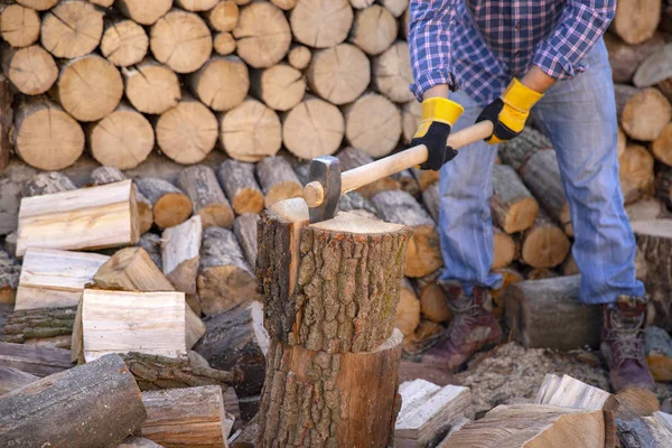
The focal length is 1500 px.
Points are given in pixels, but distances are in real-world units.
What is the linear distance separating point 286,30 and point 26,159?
1.47 m

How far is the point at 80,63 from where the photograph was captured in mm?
7039

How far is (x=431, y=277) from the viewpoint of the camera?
7672 millimetres

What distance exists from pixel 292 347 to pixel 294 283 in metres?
0.24

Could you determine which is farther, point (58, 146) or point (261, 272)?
point (58, 146)

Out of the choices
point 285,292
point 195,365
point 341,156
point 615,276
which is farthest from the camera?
point 341,156

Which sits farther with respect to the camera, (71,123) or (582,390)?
(71,123)

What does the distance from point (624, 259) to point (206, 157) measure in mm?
2485

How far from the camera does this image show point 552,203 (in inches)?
309

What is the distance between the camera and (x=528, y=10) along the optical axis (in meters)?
6.15

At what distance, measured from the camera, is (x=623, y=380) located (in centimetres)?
661

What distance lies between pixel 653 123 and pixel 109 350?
3.71 m

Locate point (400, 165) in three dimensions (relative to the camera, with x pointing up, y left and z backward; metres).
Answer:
(0.20, -0.22, -5.19)

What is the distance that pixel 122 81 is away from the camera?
7.26 metres

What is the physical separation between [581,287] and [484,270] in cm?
47

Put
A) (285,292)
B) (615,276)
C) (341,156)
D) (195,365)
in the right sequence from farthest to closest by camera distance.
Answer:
(341,156) → (615,276) → (195,365) → (285,292)

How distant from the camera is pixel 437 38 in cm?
599

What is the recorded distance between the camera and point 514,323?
754cm

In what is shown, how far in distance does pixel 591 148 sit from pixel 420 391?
1486 millimetres

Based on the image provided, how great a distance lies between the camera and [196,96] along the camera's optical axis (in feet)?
25.0

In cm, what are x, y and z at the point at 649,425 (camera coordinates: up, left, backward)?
(-66, -102, -489)

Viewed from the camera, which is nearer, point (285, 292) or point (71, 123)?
point (285, 292)

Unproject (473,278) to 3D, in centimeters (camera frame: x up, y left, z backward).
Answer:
(-26, -65, -712)
